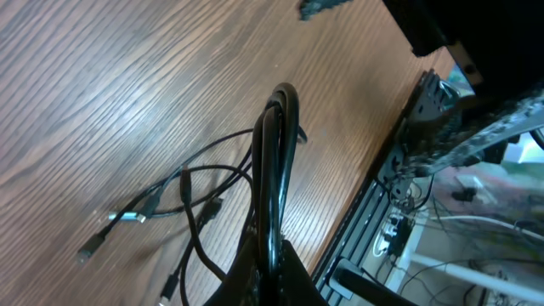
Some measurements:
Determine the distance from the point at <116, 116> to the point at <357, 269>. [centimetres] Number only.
38
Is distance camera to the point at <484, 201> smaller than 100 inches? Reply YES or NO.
YES
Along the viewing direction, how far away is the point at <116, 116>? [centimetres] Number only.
30
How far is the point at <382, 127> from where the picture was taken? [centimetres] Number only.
47
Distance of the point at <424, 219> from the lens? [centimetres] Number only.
161
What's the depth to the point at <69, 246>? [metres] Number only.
0.28
